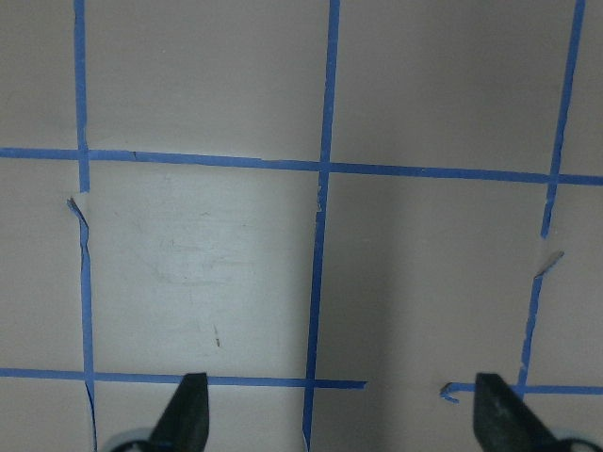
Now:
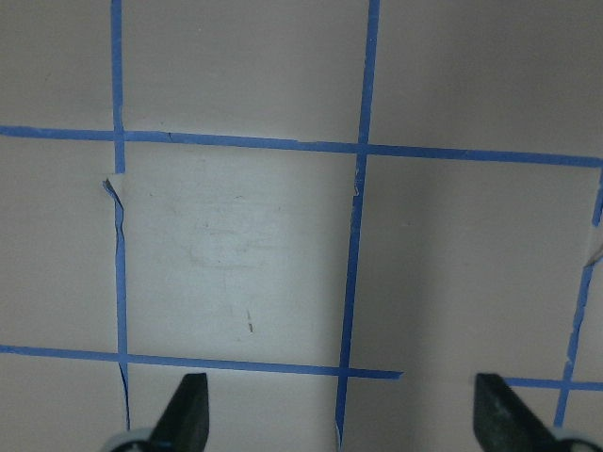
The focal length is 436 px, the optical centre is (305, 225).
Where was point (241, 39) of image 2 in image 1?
[205, 60]
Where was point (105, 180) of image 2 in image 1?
[70, 199]
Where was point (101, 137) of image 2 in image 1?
[65, 156]
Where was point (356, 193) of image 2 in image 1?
[319, 209]
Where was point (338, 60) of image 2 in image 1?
[300, 82]
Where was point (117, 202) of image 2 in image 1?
[81, 221]
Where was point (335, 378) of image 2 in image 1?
[302, 389]
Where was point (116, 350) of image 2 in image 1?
[82, 369]
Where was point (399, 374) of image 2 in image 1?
[364, 383]
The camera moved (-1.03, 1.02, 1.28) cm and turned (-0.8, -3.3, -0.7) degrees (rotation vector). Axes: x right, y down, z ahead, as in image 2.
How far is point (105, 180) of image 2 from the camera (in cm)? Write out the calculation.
Match in image 1: (70, 199)
Lens distortion: small
Corrected for the turn = (70, 199) rotated by (0.8, 3.3, 0.7) degrees = (102, 191)
Shift in y = 191 - 180 = 11 px
Pixels from centre = 191 - 225 = -34 px
Depth = (focal length × move down - pixels from centre × move ahead) / shift = (436 × 1.02 - (-34) × 1.28) / 11 = (444.72 - (-43.52)) / 11 = 488.24 / 11 = 44.4 cm
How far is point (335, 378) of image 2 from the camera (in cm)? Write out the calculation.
Match in image 1: (302, 389)
Lens distortion: small
Corrected for the turn = (302, 389) rotated by (0.8, 3.3, 0.7) degrees = (325, 382)
Shift in x = 325 - 335 = -10 px
Pixels from centre = 325 - 305 = 20 px
Depth = (focal length × move right - pixels from centre × move ahead) / shift = (436 × (-1.03) - 20 × 1.28) / (-10) = (-449.08 - 25.6) / (-10) = -474.68 / (-10) = 47.5 cm
